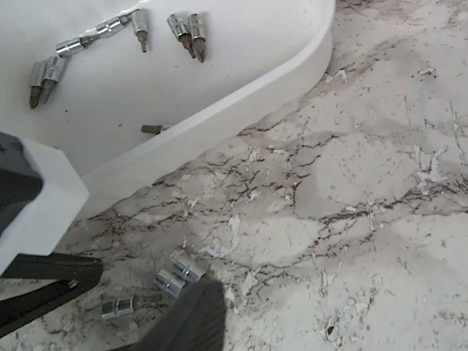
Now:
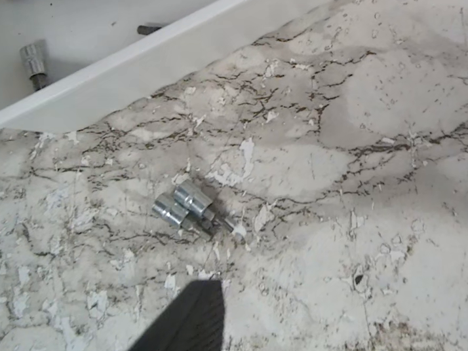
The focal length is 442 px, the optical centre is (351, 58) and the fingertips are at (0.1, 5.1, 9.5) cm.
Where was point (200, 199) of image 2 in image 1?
[195, 270]
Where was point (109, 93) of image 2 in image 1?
[120, 184]
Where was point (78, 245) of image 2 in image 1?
[88, 321]
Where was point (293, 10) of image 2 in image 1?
[271, 105]
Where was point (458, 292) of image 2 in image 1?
[412, 334]
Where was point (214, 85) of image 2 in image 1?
[205, 171]
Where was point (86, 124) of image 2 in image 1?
[95, 213]
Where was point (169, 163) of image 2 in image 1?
[167, 241]
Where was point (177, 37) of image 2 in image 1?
[182, 134]
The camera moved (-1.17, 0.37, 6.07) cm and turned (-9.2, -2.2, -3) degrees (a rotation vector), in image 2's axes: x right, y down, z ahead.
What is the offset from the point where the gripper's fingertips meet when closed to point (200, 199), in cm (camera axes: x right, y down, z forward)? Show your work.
Same point in image 1: (195, 270)
Lens distortion: small, but non-square pixels can throw off triangulation
Estimated depth ~ 22.3 cm
Right of the camera ~ -7.6 cm
Down from the camera ~ 6.6 cm
Offset = (right, down, depth) - fingertips = (-7.6, 6.6, 22.3) - (0.1, 5.1, 9.5) = (-7.7, 1.5, 12.8) cm
Is that point where the fingertips would close? no
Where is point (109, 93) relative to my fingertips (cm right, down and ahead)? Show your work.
Same point in image 1: (120, 184)
Lens distortion: small
Without the rotation = (120, 184) rotated by (9.2, 2.2, 3) degrees = (143, 97)
Parallax in x = 143 - 109 = 34 px
Pixels from centre = 143 - 351 = -208 px
Depth = (focal length * move right - pixels from centre * move ahead) / parallax = (442 * (-1.17) - (-208) * 6.07) / 34 = (-517.14 - (-1262.56)) / 34 = 745.42 / 34 = 21.9 cm
Right of the camera = (x - centre x) * depth / focal length = (109 - 351) * 21.9 / 442 = -12.0 cm
Down from the camera = (y - centre y) * depth / focal length = (93 - 58) * 21.9 / 442 = 1.7 cm
Offset = (right, down, depth) - fingertips = (-12.0, 1.7, 21.9) - (0.1, 5.1, 9.5) = (-12.1, -3.4, 12.4) cm
Is that point where the fingertips would close? no
